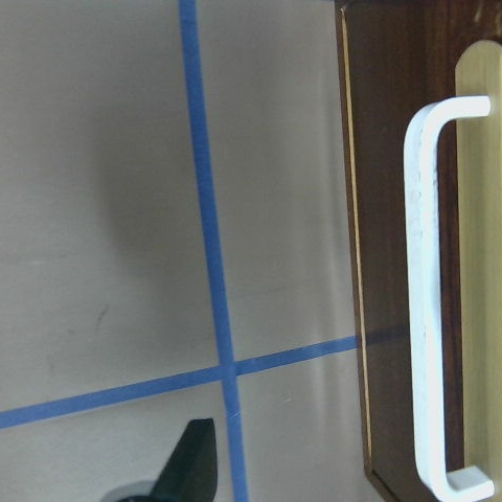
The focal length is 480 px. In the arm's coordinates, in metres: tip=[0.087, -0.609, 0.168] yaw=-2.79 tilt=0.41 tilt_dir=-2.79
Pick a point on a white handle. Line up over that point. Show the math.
White handle: pixel (430, 303)
Going straight down, the gripper lands at: (237, 313)
Error right in the image ≈ 0.040 m
Error up in the image ≈ 0.033 m
Image right, in the arm's axes = (cos(yaw), sin(yaw)) = (cos(-2.79), sin(-2.79)) = (-0.939, -0.344)
Image up, in the arm's axes = (-sin(yaw), cos(yaw)) = (0.344, -0.939)
Move = error right × image right + error up × image up = 0.040 × (-0.939, -0.344) + 0.033 × (0.344, -0.939) = (-0.026, -0.045) m
Target = tip + move = (0.087, -0.609) + (-0.026, -0.045) = (0.061, -0.654) m
Length of the move = √((-0.026)² + (-0.045)²) = 0.052 m
Lined up to begin with (within 0.02 m)? 0.052 ≥ 0.02, so no
